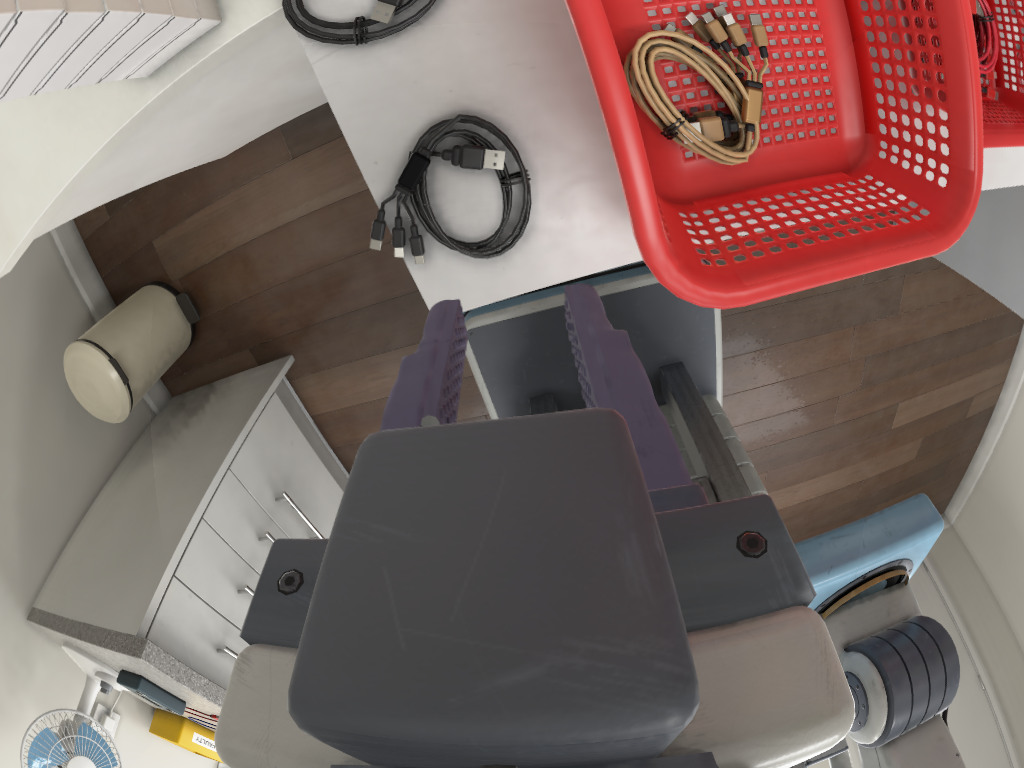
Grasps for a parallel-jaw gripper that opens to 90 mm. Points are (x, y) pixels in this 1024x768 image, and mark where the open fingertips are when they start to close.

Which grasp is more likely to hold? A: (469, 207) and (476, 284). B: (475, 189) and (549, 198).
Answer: A

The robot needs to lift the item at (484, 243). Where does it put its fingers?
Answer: [[387, 160], [451, 191]]

